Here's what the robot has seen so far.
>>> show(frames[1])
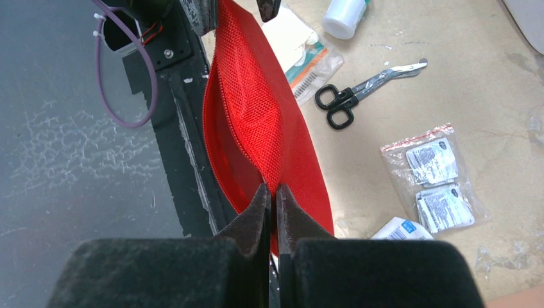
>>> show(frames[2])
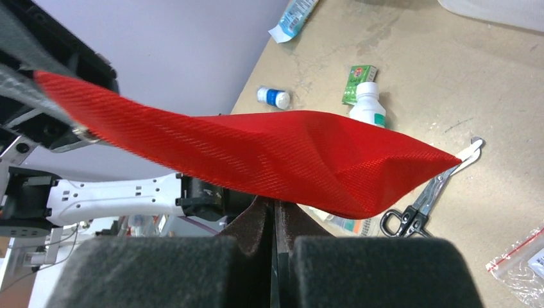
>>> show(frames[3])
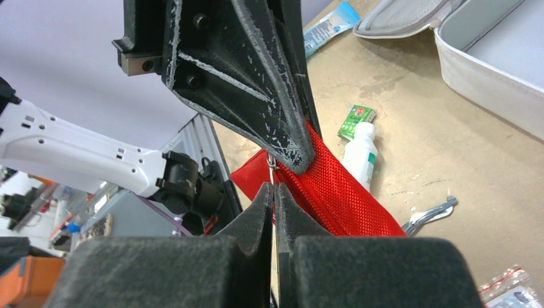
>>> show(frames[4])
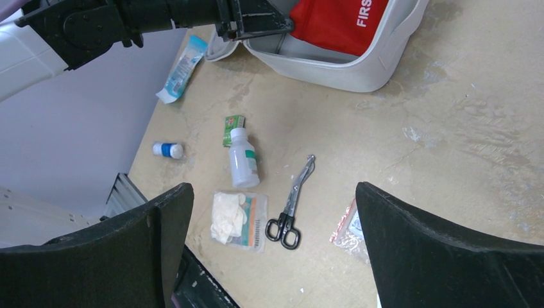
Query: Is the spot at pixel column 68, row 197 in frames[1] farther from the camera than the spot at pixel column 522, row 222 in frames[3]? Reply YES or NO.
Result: YES.
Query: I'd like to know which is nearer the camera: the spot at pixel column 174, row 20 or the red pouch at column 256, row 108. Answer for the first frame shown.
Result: The red pouch at column 256, row 108.
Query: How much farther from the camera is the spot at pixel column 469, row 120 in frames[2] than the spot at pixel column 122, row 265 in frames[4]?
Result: 21.2 cm.
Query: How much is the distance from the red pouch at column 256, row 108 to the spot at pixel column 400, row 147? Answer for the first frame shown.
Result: 27.7 cm.
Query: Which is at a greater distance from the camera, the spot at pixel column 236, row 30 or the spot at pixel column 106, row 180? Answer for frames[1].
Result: The spot at pixel column 106, row 180.
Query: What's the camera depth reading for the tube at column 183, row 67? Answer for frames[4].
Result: 66.1 cm.
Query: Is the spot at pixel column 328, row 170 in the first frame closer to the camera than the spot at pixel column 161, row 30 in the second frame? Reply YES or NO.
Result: YES.
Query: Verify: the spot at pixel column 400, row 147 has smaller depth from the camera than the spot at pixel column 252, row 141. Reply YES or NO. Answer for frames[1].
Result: NO.
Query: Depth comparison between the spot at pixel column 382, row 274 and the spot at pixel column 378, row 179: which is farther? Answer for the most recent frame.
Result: The spot at pixel column 378, row 179.
